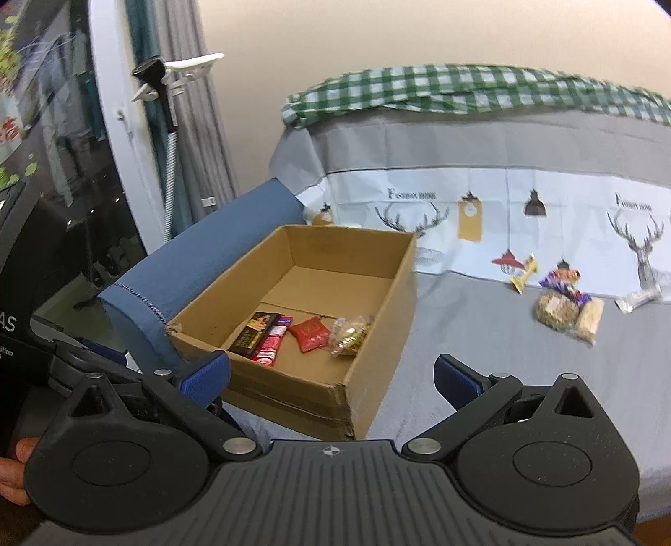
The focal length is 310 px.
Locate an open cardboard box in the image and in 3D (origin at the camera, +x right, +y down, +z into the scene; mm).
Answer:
(377, 336), at (51, 63, 355)

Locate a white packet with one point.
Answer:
(639,298)

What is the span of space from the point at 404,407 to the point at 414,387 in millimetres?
37

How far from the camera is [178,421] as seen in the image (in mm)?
65

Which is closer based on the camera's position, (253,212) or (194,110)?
(253,212)

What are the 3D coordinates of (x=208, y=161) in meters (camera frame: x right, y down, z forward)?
(-0.475, -0.454, 1.070)

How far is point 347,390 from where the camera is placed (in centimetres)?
29.3

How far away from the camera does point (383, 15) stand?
695 millimetres

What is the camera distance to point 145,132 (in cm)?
93.6

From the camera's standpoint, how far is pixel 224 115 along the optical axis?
1089 mm

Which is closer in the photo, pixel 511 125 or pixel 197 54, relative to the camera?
pixel 511 125

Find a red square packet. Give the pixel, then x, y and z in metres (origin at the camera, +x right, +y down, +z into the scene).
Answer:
(309, 332), at (-0.038, 0.081, 0.487)

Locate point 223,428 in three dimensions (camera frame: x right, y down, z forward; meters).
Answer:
(-0.025, 0.034, 0.063)

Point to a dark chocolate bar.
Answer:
(253,331)

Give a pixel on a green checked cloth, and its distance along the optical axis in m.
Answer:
[461, 87], 0.635 m

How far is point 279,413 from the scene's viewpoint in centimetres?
37.4

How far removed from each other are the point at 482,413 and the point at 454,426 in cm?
1.0

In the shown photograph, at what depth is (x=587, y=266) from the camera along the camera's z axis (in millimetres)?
521

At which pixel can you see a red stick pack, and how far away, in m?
[273, 342], 0.480 m

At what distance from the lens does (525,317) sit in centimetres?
48.1

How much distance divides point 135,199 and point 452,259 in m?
1.178

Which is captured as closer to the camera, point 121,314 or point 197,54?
point 121,314

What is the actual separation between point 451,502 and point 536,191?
0.779 metres
